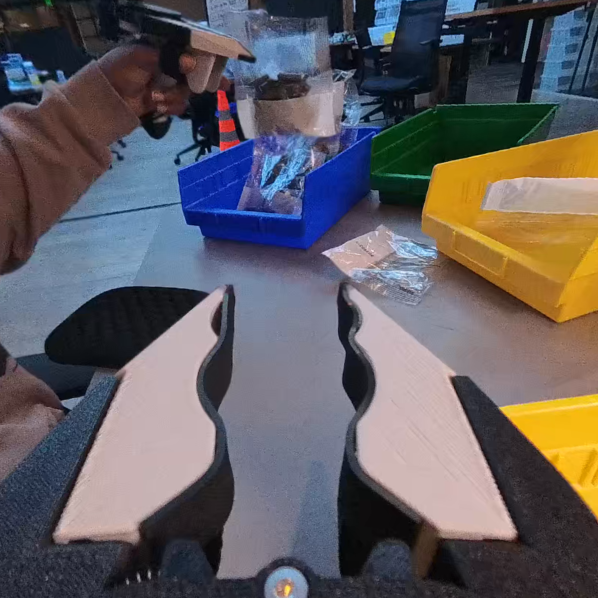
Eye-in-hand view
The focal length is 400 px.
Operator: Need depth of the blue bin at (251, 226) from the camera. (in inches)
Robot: 22.5
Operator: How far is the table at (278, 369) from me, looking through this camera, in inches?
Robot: 14.0
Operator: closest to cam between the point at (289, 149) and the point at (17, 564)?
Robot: point at (17, 564)
